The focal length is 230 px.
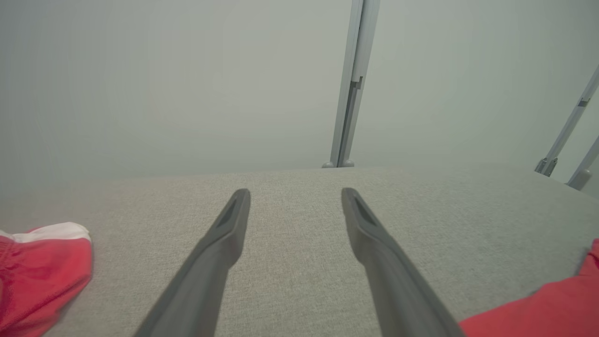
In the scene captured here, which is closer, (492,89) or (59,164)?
(59,164)

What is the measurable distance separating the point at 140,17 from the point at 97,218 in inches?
17.21

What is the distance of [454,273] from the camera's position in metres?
0.219

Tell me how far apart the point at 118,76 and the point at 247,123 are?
307 millimetres

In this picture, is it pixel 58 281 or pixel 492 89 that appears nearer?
pixel 58 281

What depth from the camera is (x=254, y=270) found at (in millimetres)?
210

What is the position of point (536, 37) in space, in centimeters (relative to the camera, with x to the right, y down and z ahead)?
(74.8, -40.1, 68.6)

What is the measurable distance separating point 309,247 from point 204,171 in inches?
20.08

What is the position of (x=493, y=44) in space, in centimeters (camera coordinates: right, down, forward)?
(58.8, -36.4, 67.5)

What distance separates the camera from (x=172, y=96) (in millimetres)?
558

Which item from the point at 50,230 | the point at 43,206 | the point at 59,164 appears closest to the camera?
the point at 50,230

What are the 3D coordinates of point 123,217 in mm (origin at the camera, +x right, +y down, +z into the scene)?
(-208, 63, 271)

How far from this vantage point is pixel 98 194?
0.323m

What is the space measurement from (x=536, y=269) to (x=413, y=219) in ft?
0.410

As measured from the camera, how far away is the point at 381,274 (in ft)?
0.220

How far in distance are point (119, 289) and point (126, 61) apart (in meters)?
0.515

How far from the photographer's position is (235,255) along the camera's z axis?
8.2cm

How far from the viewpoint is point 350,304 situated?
18.8 centimetres

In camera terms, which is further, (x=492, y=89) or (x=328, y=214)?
(x=492, y=89)

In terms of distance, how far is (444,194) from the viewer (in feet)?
1.148

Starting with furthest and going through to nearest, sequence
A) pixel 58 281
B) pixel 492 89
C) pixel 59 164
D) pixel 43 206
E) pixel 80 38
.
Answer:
1. pixel 492 89
2. pixel 59 164
3. pixel 80 38
4. pixel 43 206
5. pixel 58 281

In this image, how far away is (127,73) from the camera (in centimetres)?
51.2

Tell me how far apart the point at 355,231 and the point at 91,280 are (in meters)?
0.240
